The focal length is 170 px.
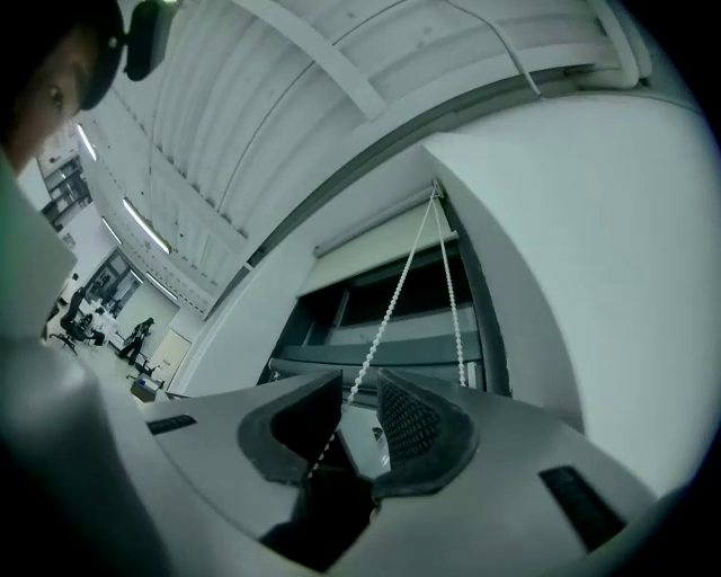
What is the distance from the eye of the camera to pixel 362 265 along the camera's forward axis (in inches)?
25.93

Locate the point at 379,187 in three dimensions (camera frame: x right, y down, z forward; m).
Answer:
(0.101, -0.463, 0.725)

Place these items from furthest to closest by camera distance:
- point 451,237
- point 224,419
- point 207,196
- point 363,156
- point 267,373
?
point 207,196 → point 363,156 → point 267,373 → point 451,237 → point 224,419

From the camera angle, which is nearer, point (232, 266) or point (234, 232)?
point (234, 232)

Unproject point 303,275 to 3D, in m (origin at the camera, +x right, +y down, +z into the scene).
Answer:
(-0.301, -0.064, 0.927)

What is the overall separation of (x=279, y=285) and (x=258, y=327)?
0.751ft

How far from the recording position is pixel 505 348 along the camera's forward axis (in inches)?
8.15

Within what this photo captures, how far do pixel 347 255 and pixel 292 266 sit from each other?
318 millimetres

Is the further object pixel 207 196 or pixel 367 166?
pixel 207 196

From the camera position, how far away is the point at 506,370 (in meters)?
0.189

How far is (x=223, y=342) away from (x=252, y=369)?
16.0cm

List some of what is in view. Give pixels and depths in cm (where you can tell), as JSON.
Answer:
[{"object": "chain", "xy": [388, 316]}, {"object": "rolled covering", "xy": [383, 254], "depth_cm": 61.6}]

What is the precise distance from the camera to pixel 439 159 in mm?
251

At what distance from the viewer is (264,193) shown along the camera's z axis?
1.173m

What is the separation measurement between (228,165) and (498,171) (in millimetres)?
1715

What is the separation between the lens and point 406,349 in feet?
1.130

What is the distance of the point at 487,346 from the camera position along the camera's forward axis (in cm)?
22.7

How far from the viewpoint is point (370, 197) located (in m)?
0.771
